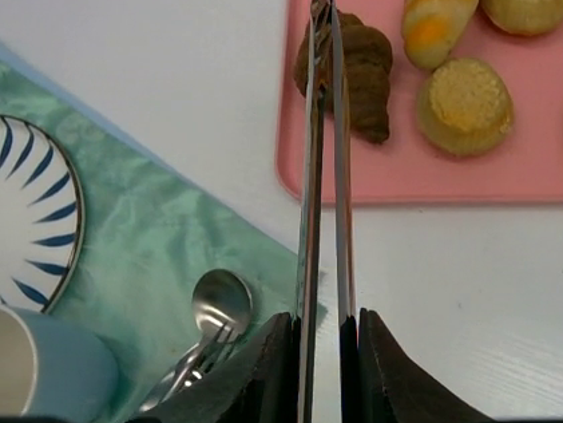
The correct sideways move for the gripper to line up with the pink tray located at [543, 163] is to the right.
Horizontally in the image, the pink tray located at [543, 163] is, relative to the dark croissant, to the right.
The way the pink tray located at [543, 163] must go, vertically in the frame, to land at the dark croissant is up.
